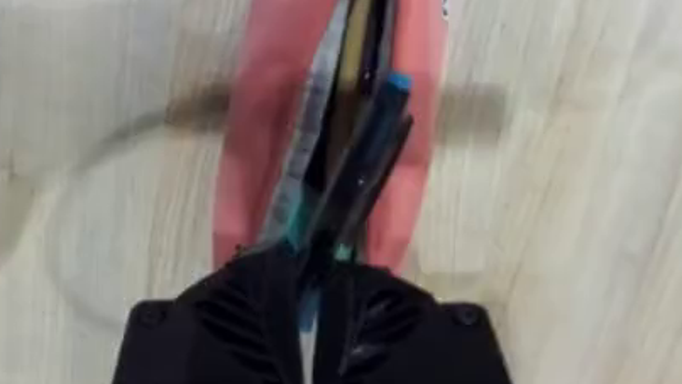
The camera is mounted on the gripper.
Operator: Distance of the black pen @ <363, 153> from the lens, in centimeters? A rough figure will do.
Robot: Around 19 centimeters
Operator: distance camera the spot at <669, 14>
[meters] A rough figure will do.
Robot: Around 0.33 meters
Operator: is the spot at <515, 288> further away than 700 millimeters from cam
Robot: No
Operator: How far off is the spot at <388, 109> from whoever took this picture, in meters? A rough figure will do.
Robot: Around 0.19 meters
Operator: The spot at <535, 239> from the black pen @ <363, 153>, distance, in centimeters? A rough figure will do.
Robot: Around 19 centimeters
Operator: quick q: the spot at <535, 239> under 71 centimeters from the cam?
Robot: Yes
